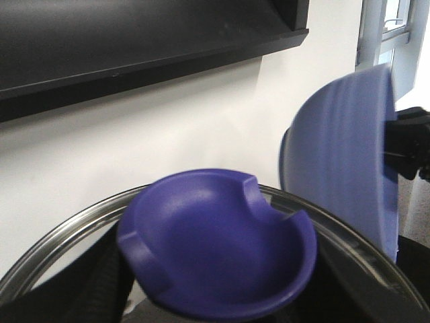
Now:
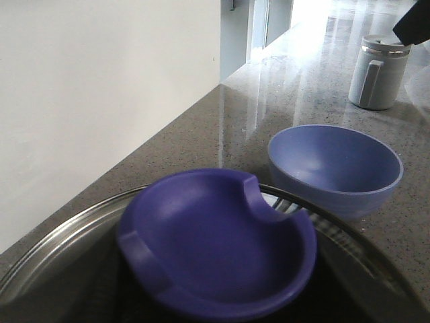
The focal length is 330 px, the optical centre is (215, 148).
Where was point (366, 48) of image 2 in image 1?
out of view
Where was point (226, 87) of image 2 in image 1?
hidden
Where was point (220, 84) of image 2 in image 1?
hidden
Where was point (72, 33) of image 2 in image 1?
[257, 114]
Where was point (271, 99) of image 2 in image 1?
hidden
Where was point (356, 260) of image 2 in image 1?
on the gripper
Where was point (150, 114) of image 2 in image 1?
hidden
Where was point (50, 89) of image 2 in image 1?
[242, 149]
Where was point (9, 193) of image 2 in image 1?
hidden
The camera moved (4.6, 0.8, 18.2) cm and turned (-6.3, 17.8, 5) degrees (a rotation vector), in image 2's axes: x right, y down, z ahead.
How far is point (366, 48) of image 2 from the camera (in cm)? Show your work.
Match in image 1: out of view, so can't triangulate
Depth by eye ≈ 62.3 cm
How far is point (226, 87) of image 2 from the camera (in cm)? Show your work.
Match in image 1: hidden, so can't triangulate
Depth by eye ≈ 74.2 cm
